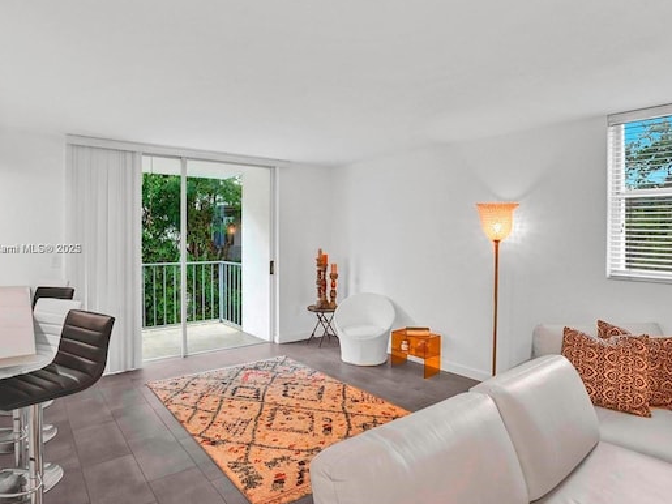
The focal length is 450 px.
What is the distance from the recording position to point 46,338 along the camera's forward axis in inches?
126

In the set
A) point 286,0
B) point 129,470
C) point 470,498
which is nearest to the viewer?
point 470,498

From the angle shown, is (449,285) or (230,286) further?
(230,286)

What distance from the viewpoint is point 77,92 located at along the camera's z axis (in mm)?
3103

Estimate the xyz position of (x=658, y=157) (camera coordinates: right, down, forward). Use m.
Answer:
(2.42, -0.71, 3.38)

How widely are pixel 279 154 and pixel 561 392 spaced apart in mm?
4205

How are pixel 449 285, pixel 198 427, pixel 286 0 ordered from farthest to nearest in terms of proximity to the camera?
pixel 449 285 → pixel 198 427 → pixel 286 0

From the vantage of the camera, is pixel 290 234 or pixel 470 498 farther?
pixel 290 234

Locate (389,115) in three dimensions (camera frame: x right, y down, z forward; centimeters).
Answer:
(44, -113, 368)

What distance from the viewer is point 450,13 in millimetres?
2027

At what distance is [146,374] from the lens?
465 centimetres

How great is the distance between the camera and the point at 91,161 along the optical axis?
456 cm

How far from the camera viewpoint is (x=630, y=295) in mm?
3466

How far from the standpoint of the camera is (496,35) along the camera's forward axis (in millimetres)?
2248

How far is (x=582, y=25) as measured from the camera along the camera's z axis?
2.13m

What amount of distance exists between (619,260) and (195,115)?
11.9 ft

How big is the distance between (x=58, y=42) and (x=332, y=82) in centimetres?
155

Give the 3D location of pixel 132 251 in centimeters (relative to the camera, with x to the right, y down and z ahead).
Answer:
(-220, -1, 479)

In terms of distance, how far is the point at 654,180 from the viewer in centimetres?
339

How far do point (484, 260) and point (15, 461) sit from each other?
4105mm

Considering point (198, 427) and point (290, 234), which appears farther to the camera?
point (290, 234)

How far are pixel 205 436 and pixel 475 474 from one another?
2306 millimetres

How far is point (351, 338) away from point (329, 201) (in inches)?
88.5
